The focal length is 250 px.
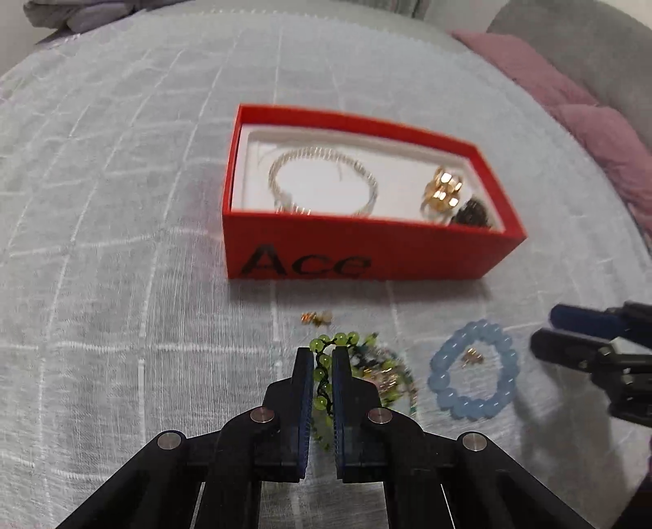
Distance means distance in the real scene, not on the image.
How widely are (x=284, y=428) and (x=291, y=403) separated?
12 millimetres

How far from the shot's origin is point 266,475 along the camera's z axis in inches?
2.49

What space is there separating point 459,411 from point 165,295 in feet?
0.577

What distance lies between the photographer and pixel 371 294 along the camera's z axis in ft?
0.554

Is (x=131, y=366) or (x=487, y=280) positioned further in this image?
(x=487, y=280)

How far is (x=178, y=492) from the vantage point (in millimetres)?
49

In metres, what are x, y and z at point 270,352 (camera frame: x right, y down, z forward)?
(-0.029, 0.042, 0.141)

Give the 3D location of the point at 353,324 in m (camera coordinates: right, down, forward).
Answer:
(0.014, 0.030, 0.157)

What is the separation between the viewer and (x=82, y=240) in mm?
143

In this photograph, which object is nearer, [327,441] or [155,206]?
[327,441]

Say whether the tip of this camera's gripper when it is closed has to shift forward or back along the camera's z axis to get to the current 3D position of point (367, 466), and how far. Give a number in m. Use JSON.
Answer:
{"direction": "back", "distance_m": 0.067}

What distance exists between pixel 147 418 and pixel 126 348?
0.039 metres

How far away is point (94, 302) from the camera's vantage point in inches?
5.03

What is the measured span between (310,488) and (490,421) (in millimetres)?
112

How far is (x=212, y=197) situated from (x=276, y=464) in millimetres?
169

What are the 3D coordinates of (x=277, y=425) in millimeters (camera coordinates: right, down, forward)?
(-15, 46, 75)

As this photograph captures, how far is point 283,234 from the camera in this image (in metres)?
0.128

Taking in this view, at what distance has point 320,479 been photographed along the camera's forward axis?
0.363ft

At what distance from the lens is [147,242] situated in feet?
0.509

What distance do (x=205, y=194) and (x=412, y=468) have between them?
0.192m

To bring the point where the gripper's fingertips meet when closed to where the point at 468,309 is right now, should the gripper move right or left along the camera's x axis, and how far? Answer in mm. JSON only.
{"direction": "right", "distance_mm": 95}

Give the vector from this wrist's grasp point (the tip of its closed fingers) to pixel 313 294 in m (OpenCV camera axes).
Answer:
(-0.007, -0.021, 0.030)

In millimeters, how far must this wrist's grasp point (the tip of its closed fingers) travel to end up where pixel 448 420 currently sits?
83

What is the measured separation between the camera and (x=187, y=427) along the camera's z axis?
0.365 ft
